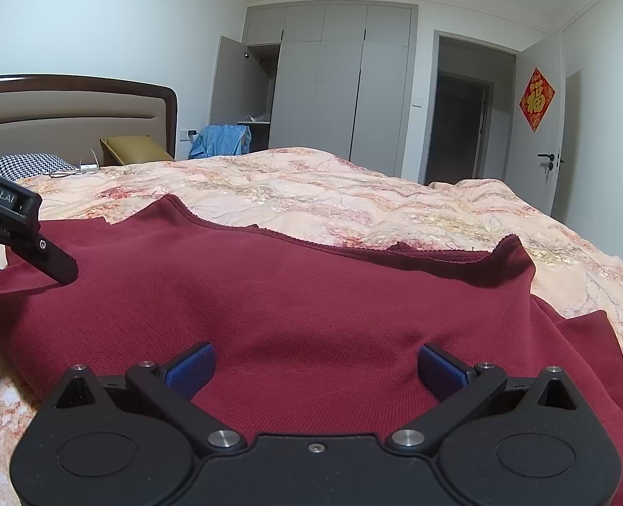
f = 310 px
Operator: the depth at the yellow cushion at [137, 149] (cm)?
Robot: Roughly 155 cm from the viewpoint.
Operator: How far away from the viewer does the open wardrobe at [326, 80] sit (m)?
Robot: It's 2.68 m away.
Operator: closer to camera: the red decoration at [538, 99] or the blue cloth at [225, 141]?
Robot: The nearer one is the red decoration.
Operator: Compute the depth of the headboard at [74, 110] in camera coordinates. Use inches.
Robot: About 48 in from the camera.
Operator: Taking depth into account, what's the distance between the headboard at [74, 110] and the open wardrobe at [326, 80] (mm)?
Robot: About 2214 mm.
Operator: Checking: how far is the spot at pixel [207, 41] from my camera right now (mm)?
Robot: Somewhere near 2333 mm.
